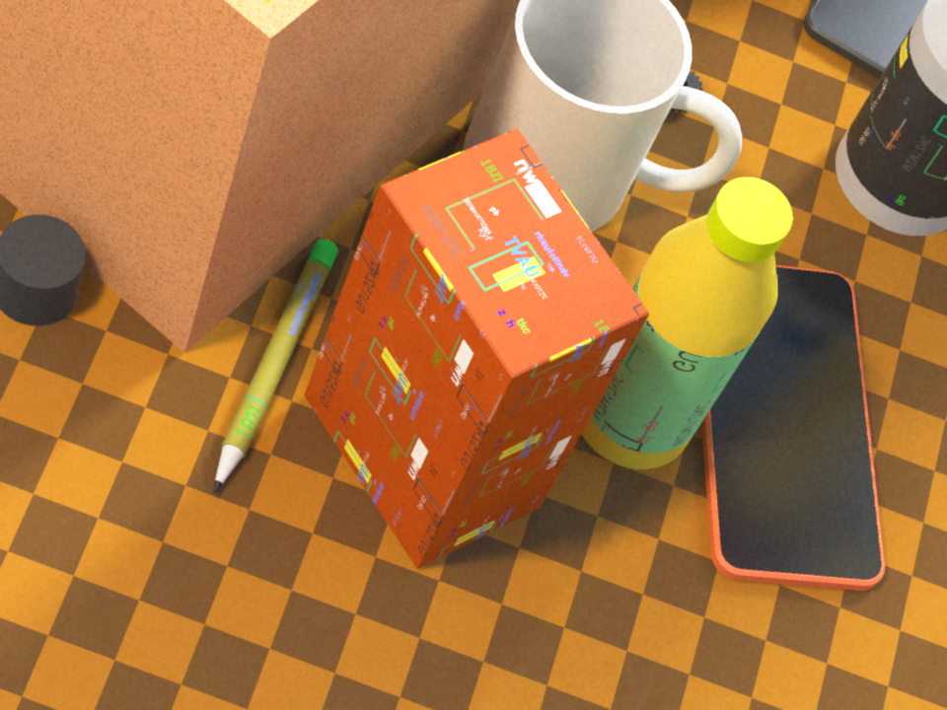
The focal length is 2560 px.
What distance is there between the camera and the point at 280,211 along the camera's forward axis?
1041 millimetres

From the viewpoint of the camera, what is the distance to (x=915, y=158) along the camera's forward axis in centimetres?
114.4

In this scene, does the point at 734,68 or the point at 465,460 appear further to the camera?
the point at 734,68

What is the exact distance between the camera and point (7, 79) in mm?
1023

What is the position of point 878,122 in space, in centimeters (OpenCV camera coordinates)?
(18.2, -10.5, 115.4)

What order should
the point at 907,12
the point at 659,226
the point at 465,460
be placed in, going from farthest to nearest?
the point at 907,12, the point at 659,226, the point at 465,460

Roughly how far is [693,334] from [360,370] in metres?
0.13

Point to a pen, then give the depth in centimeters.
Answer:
(275, 358), 106.6 centimeters

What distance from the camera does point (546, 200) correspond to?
3.119 feet

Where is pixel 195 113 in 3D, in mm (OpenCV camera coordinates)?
(-103, -89, 947)

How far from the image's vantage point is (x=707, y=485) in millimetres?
1092

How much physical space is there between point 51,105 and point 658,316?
253 millimetres

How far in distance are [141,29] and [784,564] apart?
35.5 centimetres

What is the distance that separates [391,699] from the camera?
101.3cm

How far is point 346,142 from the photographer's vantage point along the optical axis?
1.05m

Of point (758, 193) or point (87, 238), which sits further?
point (87, 238)

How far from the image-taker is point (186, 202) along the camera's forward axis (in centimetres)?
99.2

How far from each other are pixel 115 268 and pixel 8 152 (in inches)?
2.57

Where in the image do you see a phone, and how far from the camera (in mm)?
(796, 448), 1107 mm
